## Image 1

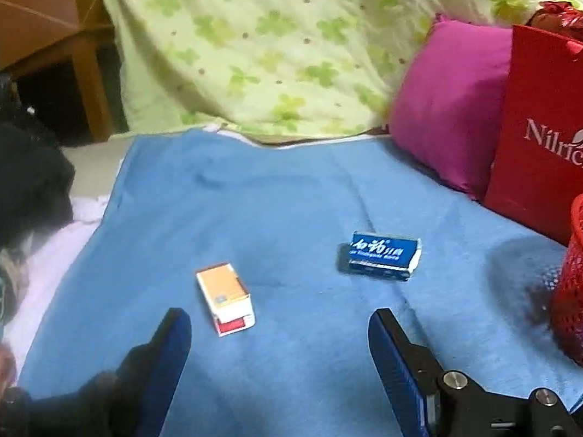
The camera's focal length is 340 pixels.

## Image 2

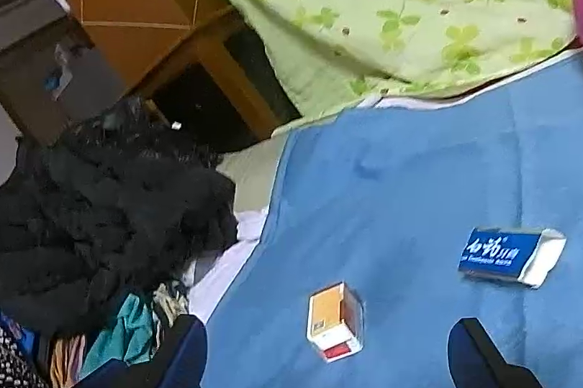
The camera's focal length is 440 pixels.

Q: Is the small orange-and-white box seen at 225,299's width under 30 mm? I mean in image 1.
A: no
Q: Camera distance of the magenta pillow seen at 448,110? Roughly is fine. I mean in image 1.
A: Looks like 553 mm.
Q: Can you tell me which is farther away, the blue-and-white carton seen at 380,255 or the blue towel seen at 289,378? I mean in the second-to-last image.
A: That's the blue-and-white carton.
